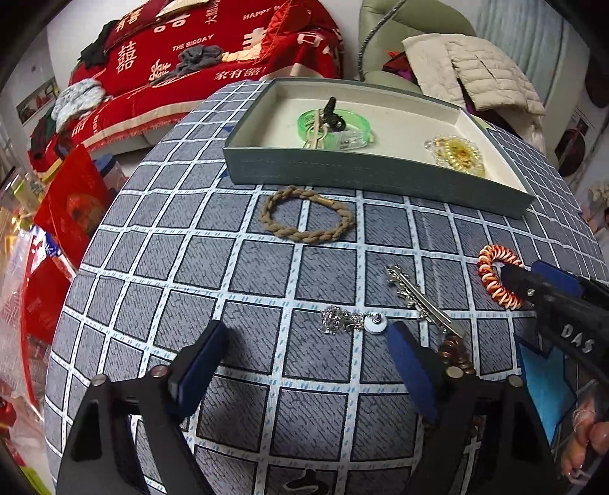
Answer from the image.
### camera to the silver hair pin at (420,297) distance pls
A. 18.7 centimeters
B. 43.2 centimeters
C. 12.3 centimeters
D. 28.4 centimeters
C

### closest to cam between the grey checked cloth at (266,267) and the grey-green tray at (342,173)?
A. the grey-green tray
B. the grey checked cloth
B

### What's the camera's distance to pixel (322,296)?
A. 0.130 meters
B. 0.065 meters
A

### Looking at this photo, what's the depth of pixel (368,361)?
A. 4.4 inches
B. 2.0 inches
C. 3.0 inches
A

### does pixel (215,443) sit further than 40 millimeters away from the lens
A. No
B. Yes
B

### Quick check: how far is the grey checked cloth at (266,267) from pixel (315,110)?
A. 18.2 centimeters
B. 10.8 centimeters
A

